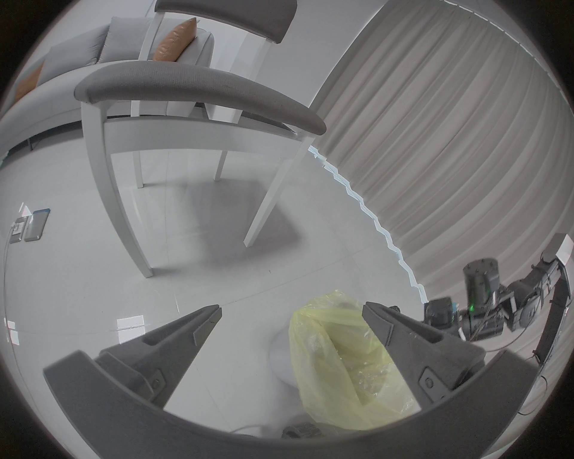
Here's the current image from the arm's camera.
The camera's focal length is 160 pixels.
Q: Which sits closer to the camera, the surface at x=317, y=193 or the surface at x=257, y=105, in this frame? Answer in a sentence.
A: The surface at x=257, y=105 is nearer.
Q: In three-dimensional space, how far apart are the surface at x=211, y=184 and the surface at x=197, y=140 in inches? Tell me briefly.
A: Just about 20.7 inches.
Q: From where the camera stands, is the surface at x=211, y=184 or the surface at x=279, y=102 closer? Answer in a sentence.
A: That would be the surface at x=279, y=102.
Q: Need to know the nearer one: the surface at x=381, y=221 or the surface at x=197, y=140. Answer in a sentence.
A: The surface at x=197, y=140 sits closer.
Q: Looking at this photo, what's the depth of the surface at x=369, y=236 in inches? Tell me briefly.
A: 42.6 inches, roughly.
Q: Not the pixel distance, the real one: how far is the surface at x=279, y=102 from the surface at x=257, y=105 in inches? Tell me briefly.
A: Around 1.5 inches.
